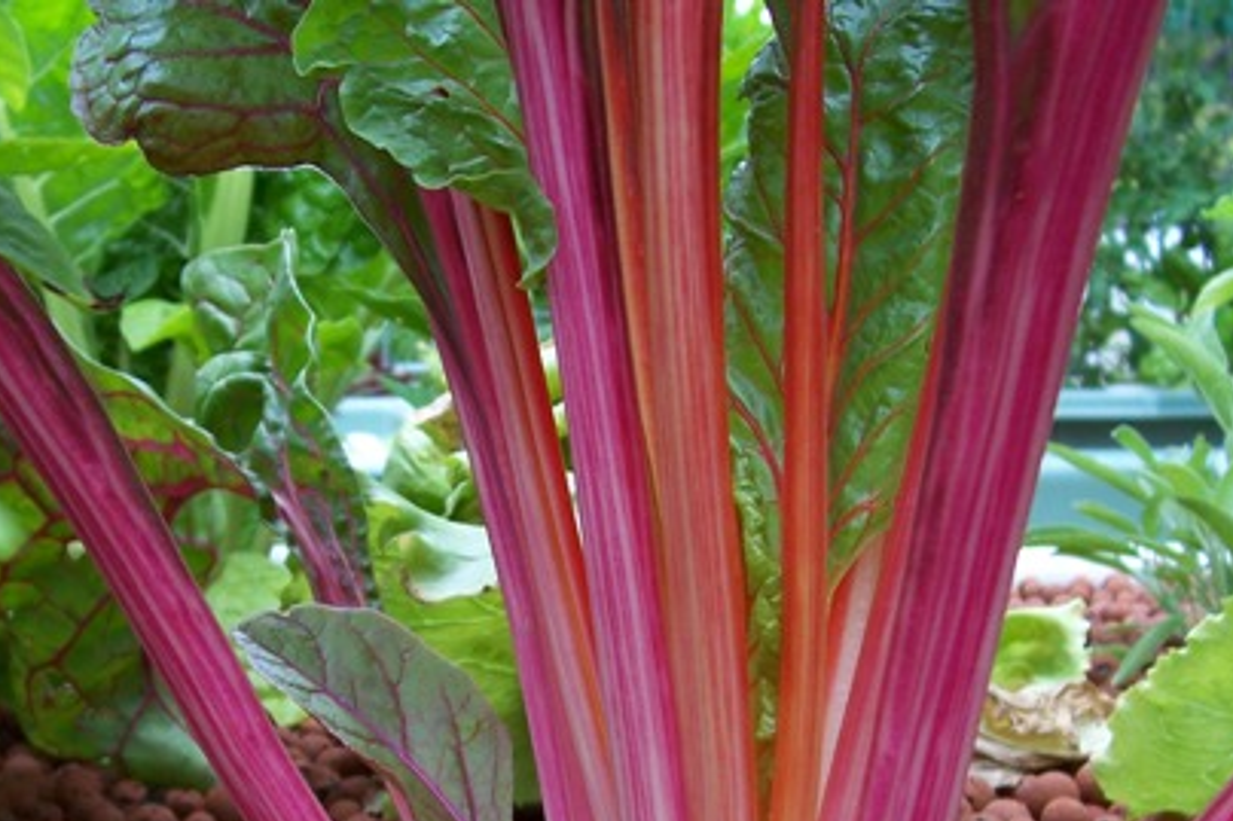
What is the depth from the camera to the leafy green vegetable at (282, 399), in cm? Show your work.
Edges: (228, 245), (321, 601)
Actual size across the line of sight ≈ 9.6 cm
Size in pixels = √((321 − 228)² + (601 − 245)²) = 368 px
Focal length ≈ 1840 px
Depth = focal length × actual size ÷ size in pixels = 1840 × 9.6 ÷ 368 = 48.0 cm
